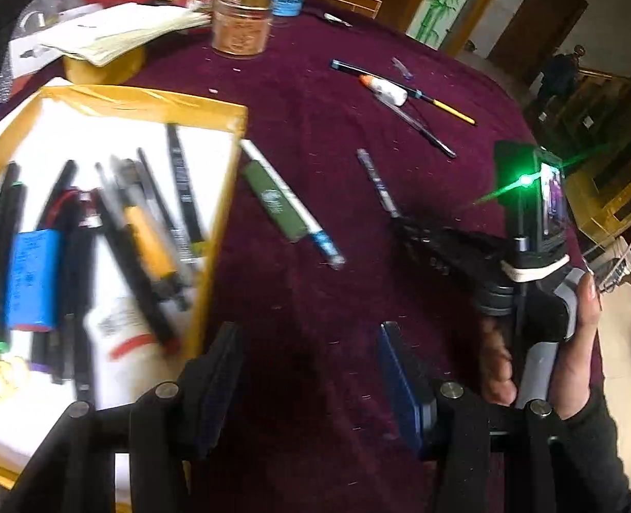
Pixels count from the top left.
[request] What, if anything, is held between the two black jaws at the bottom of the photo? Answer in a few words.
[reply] Nothing, the jaws are empty.
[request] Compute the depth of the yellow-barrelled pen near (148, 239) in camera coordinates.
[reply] 19.1 centimeters
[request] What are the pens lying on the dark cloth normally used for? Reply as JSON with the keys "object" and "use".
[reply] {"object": "pen", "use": "writing"}
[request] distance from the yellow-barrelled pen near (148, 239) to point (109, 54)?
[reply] 22.3 centimeters
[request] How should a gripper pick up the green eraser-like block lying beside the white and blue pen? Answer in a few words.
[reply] Grip gently across its narrow sides.
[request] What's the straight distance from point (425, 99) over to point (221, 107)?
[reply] 35.6 centimeters
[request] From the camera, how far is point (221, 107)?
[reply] 25.2 centimeters
